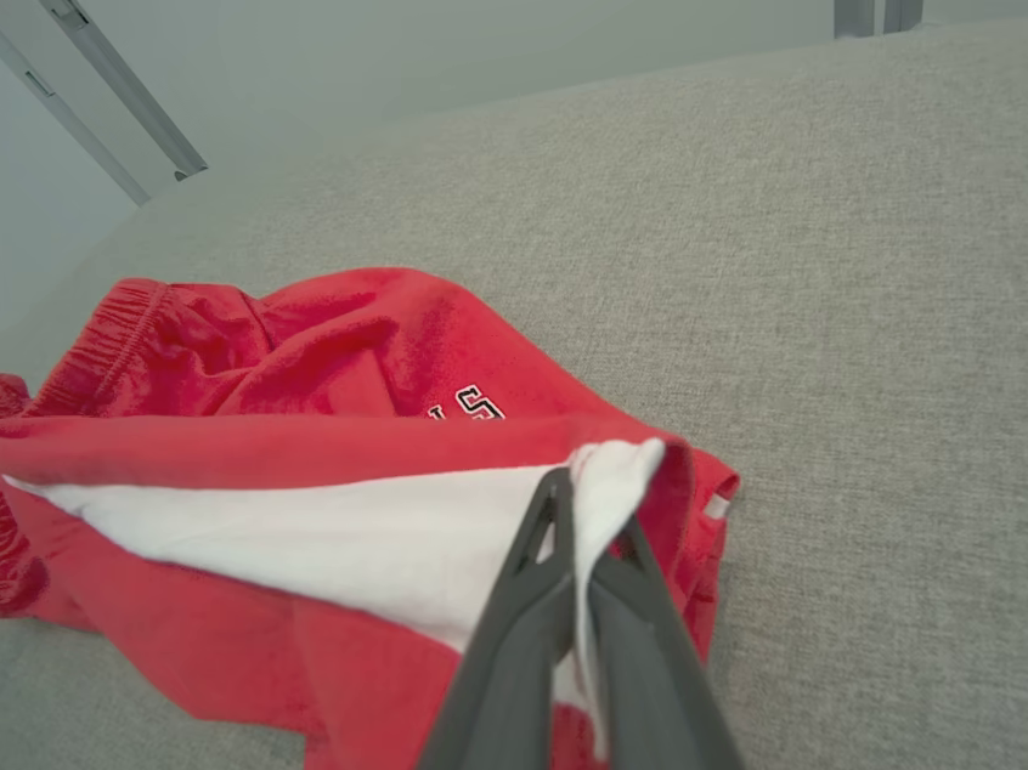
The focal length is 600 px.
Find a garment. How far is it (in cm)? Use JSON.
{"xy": [241, 502], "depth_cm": 16.1}
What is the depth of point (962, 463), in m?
0.150
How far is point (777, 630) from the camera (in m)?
0.144
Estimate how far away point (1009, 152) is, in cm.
20.7
